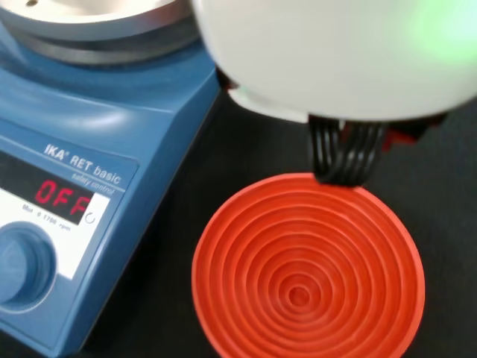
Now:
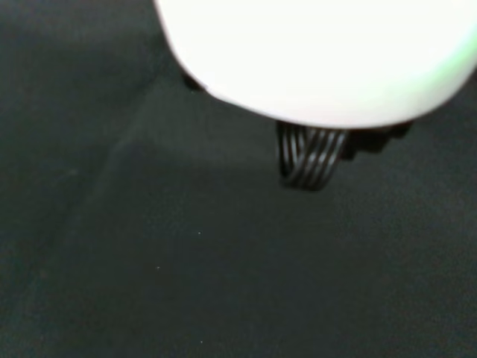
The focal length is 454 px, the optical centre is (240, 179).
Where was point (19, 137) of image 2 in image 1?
out of view
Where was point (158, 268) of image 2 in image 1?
out of view
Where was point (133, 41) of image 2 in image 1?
out of view
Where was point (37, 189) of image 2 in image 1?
out of view
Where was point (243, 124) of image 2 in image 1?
out of view
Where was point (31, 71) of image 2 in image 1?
out of view
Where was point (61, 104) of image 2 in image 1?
out of view
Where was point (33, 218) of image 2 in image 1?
out of view
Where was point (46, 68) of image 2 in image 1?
out of view
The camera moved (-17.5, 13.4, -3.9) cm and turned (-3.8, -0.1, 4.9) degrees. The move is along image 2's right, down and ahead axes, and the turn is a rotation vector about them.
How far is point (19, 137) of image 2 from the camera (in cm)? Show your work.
In image 1: out of view, so can't triangulate
Depth ≈ 29.2 cm
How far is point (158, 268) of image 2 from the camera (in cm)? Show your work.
In image 1: out of view, so can't triangulate
Depth ≈ 24.2 cm
